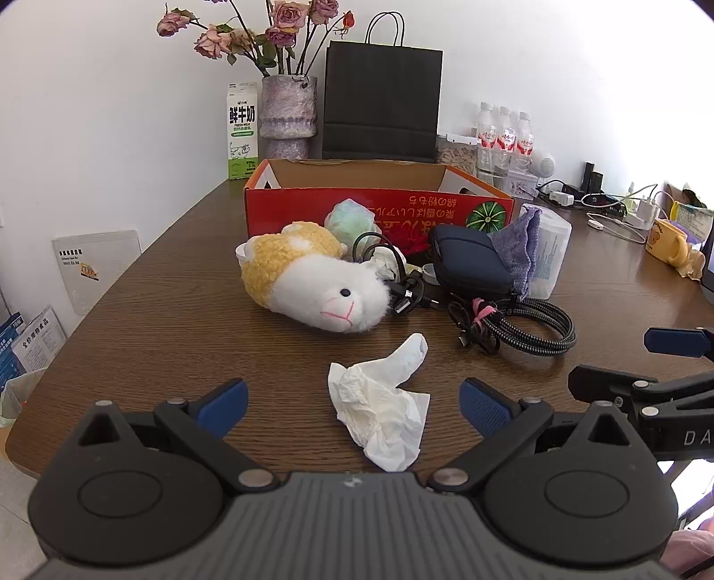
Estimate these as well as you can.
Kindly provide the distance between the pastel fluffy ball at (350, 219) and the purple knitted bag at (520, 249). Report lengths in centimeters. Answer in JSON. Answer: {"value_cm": 16.4}
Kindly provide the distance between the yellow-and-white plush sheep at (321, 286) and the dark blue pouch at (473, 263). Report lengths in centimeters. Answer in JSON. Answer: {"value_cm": 13.7}
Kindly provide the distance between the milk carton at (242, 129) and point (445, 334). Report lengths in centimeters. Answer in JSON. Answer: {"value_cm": 65.9}
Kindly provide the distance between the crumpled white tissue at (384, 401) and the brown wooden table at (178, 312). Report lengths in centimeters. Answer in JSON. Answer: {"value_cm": 19.5}
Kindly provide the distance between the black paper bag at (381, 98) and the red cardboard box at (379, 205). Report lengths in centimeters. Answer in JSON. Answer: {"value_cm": 43.5}
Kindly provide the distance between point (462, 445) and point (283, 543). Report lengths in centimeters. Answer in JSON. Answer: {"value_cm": 15.3}
